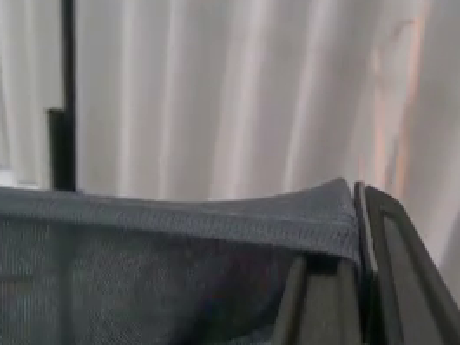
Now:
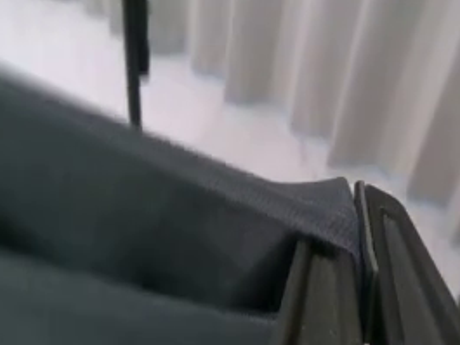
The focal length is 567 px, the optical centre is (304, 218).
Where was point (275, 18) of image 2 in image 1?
[204, 182]
